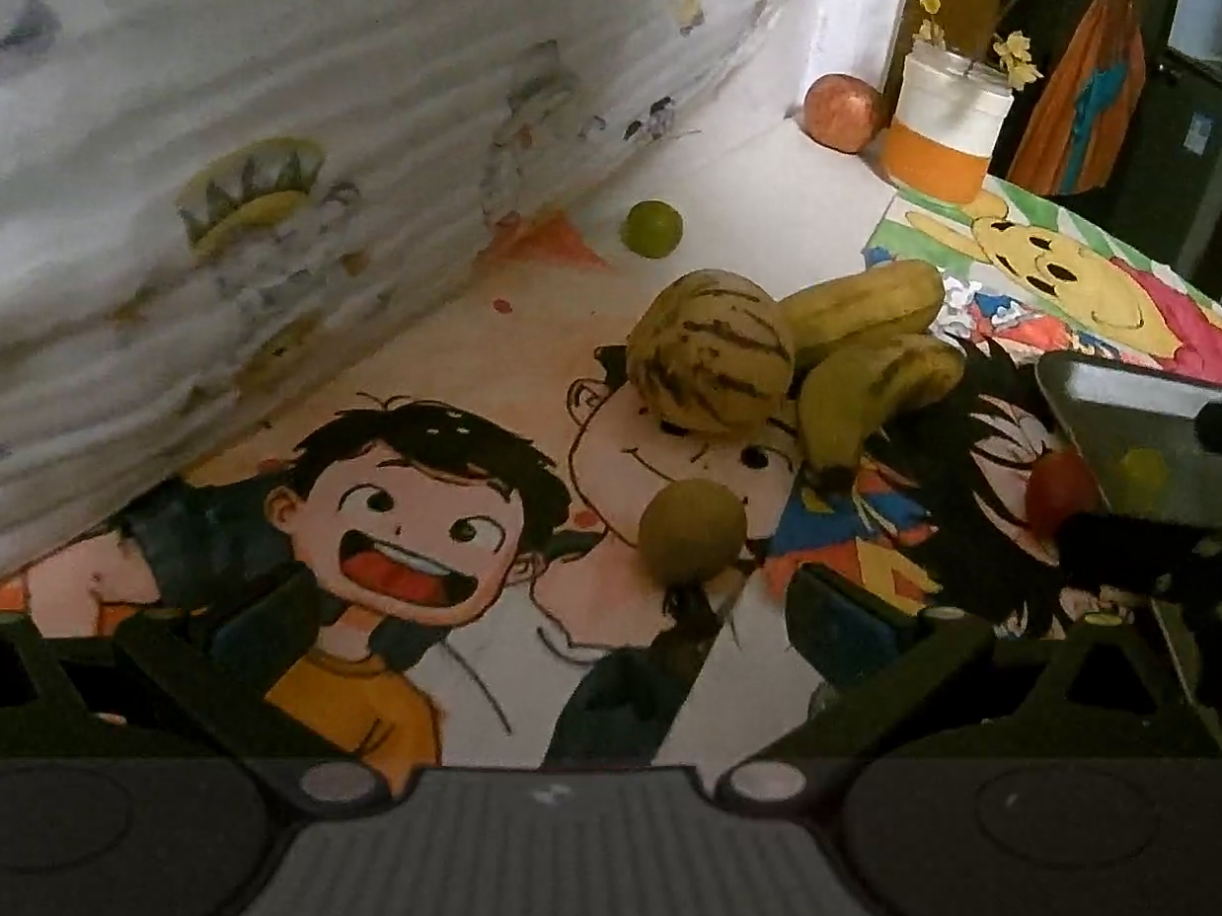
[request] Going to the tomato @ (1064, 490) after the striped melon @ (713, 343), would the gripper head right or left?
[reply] Right
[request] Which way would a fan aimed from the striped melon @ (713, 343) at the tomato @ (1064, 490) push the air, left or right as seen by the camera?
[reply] Right
